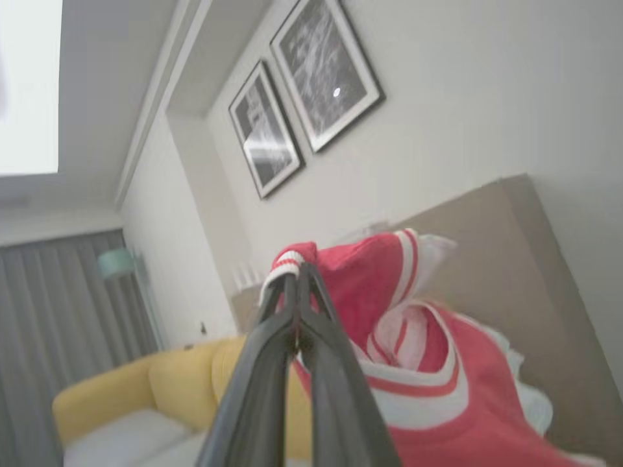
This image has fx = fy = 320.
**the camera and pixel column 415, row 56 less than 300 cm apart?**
yes

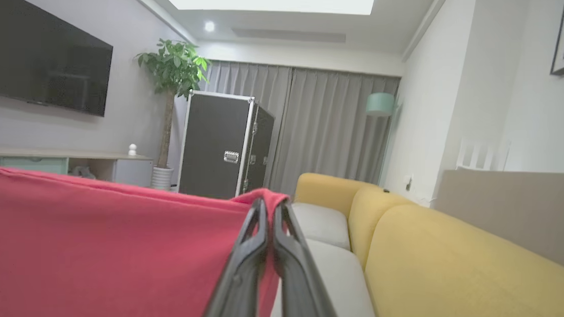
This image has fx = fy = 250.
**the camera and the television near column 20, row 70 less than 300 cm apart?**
yes

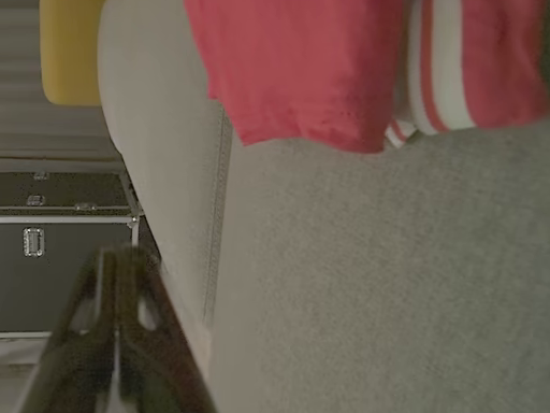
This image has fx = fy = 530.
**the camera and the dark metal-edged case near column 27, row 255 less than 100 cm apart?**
no

